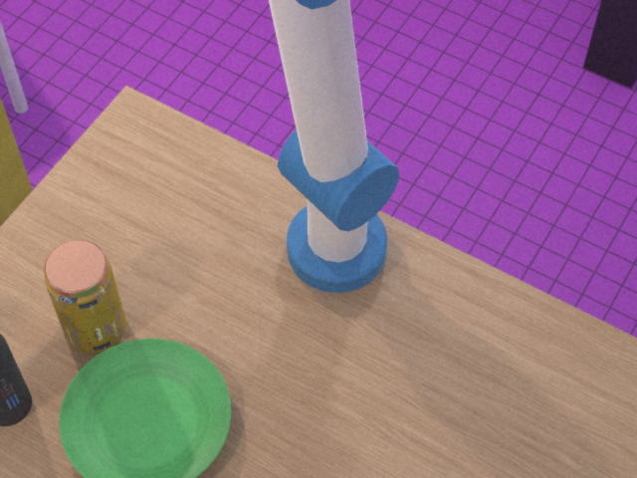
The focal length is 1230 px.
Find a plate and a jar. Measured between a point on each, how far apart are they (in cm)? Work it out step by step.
Plate: at (145, 412), depth ≈ 149.5 cm
Jar: at (85, 296), depth ≈ 142.9 cm
Offset in the image plane ≈ 15.7 cm
Depth offset = 149.5 - 142.9 = 6.6 cm
Distance = √(offset in the image plane² + depth offset²) = √(15.7² + 6.6²) = 17.0 cm
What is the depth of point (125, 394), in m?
1.508
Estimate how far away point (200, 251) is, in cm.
162.4
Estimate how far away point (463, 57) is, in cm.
270.2
